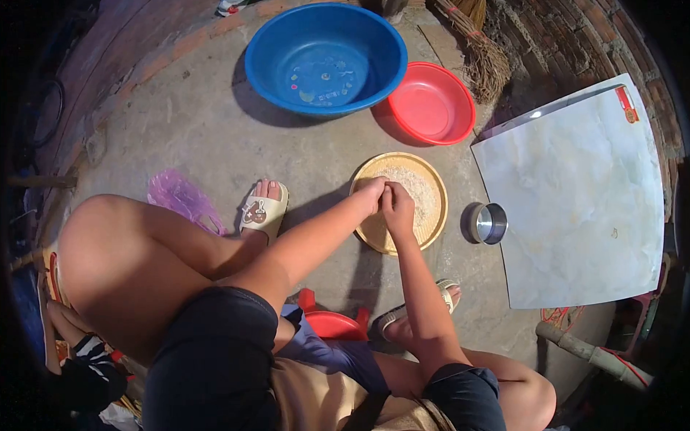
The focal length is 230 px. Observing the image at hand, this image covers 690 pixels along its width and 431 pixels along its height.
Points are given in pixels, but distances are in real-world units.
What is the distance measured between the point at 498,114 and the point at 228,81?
0.899 metres

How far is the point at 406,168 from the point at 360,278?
32.0 cm

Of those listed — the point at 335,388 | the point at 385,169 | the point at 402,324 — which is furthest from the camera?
the point at 385,169

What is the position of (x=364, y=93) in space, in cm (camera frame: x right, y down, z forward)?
(5.7, -35.4, 58.3)

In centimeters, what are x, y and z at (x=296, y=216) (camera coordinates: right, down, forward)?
(-12.5, 0.4, 57.3)

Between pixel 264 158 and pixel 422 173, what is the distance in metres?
0.434

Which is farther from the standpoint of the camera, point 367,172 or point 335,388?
point 367,172

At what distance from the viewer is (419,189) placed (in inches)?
22.25

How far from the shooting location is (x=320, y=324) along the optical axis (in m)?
0.446

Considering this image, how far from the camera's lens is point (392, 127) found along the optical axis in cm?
58.5

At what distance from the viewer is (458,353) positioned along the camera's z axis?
10.82 inches

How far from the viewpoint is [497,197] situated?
1.826ft

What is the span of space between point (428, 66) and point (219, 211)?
0.725 metres

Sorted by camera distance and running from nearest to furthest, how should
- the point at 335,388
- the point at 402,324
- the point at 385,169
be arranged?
1. the point at 335,388
2. the point at 402,324
3. the point at 385,169

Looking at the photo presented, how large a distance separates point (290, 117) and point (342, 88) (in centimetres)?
17.3

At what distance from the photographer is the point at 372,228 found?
0.579 meters

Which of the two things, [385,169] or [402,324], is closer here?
[402,324]

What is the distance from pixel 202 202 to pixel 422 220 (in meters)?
0.607

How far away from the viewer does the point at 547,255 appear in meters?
0.457

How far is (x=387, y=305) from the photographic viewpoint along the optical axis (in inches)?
22.91

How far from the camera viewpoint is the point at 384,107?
58.6 centimetres

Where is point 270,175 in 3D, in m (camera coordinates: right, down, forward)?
(-0.197, -0.104, 0.566)

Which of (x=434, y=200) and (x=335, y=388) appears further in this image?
(x=434, y=200)
